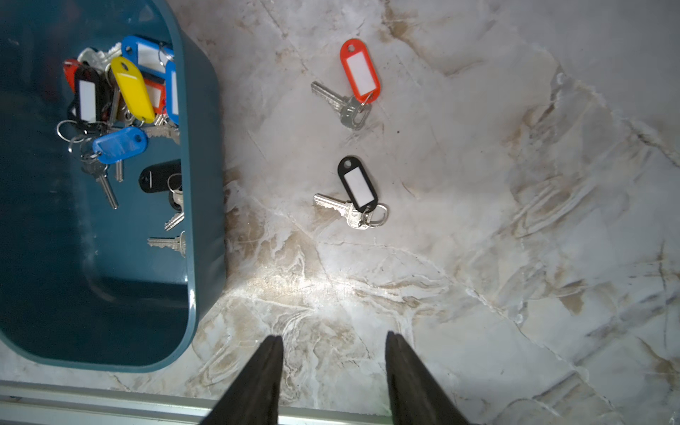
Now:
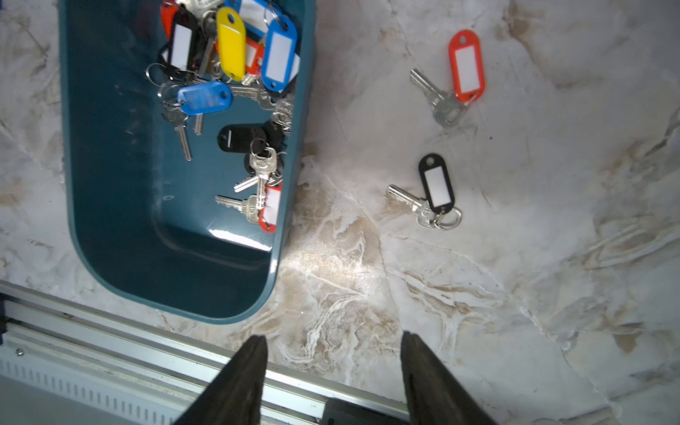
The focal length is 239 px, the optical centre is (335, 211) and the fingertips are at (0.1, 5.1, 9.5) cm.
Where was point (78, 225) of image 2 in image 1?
out of view
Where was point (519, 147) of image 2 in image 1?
[425, 135]
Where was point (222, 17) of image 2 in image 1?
[116, 67]
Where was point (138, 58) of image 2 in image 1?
[48, 119]
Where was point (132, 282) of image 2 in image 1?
[66, 347]
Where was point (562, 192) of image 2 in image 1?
[475, 169]
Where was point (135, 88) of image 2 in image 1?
[48, 148]
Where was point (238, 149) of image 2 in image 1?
[160, 188]
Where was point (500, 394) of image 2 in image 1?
[470, 383]
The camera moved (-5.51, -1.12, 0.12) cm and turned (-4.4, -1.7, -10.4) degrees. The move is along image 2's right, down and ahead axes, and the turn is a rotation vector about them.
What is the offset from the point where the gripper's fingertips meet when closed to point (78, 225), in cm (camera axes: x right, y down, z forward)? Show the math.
Match in image 1: out of view, so can't triangulate
Estimated depth ≈ 18.0 cm
Right of the camera = (x - centre x) · depth / focal length = (78 - 335) · 18.0 / 239 = -19.4 cm
Down from the camera = (y - centre y) · depth / focal length = (225 - 211) · 18.0 / 239 = 1.1 cm
From the fingertips = (right, down, depth) - fingertips = (-19.4, 1.1, 18.0) - (0.1, 5.1, 9.5) = (-19.5, -4.0, 8.5) cm
If I closed now, would that point be between the fingertips? no
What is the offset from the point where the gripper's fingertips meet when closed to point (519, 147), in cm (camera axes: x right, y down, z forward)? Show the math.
Match in image 1: (425, 135)
Lens distortion: small
Without the rotation = (425, 135) rotated by (4.4, 1.7, 10.4) degrees = (450, 132)
Shift in x = 450 - 519 = -69 px
Pixels from centre = 450 - 335 = 115 px
Depth = (focal length · move right - pixels from centre · move ahead) / shift = (239 · (-5.51) - 115 · 0.12) / (-69) = (-1316.89 - 13.8) / (-69) = -1330.69 / (-69) = 19.3 cm
Right of the camera ≈ 14.9 cm
Down from the camera ≈ -4.8 cm
From the fingertips = (right, down, depth) - fingertips = (14.9, -4.8, 19.3) - (0.1, 5.1, 9.5) = (14.8, -9.9, 9.8) cm
If I closed now, would that point be between the fingertips? no
